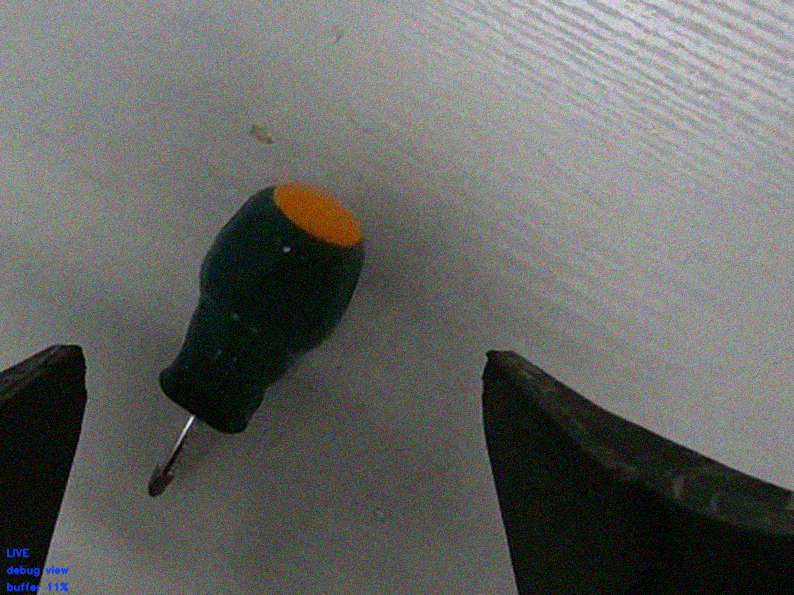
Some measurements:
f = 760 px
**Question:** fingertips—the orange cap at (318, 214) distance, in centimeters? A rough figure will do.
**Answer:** About 4 cm

